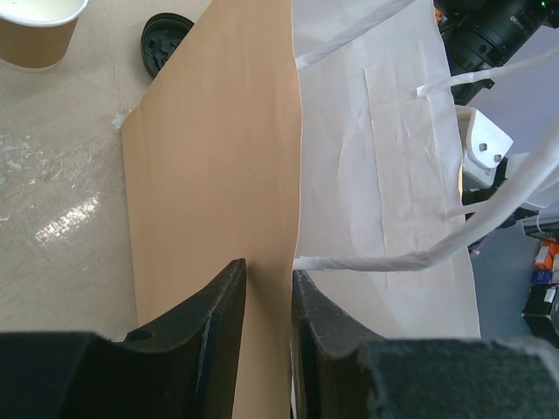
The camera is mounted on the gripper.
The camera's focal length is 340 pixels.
Q: left or right of the gripper, the black lid at pixel (166, 30)?
A: left
Q: What's the remaining forward stroke to the black lid at pixel (166, 30) (m)? A rough figure will do.
A: 0.33 m
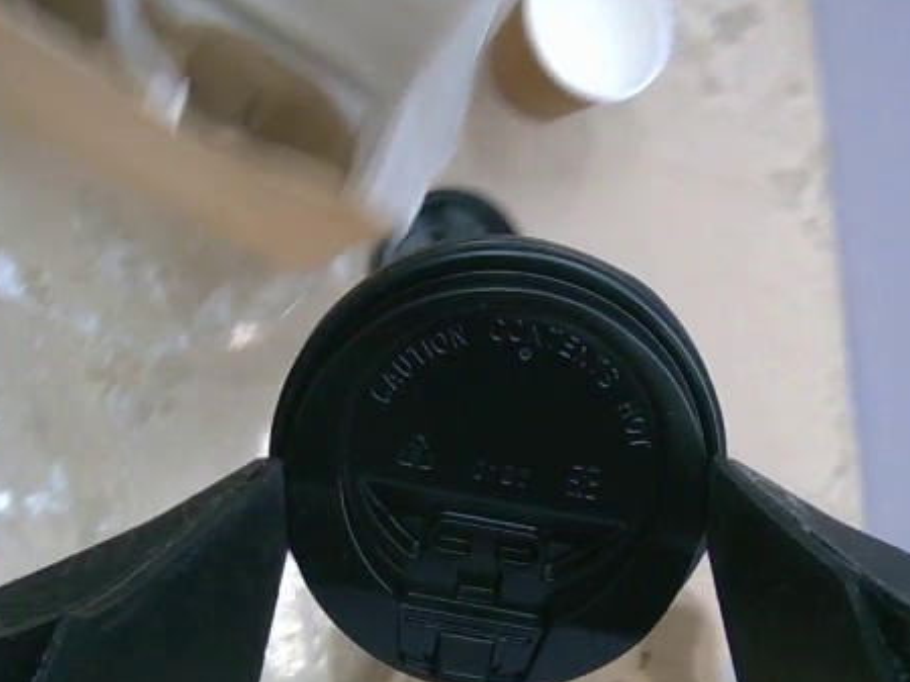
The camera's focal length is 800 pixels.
Q: What's the remaining forward stroke to the black lid at pixel (500, 423) (m)? A rough figure will do.
A: 0.01 m
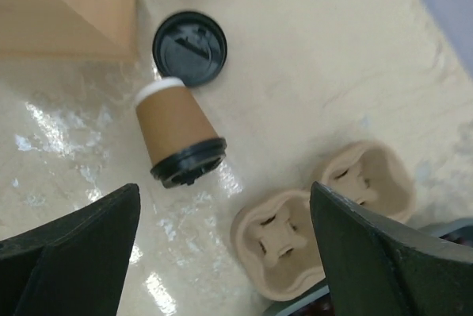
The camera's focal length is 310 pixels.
Q: What's the remaining forward stroke to the black lid at pixel (190, 48) (m)? A rough figure will do.
A: 0.27 m
